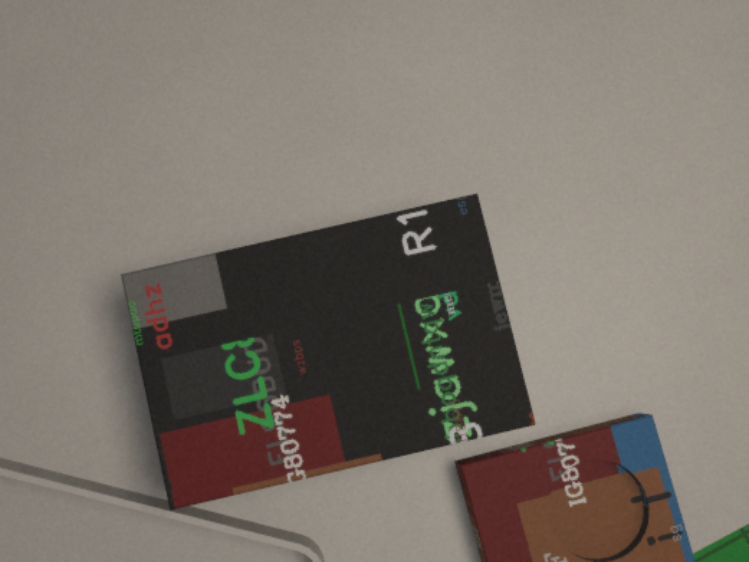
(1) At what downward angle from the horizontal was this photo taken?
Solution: around 82 deg
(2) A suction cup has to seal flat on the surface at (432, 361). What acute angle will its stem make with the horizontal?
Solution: around 90 deg
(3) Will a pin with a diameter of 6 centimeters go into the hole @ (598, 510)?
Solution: no
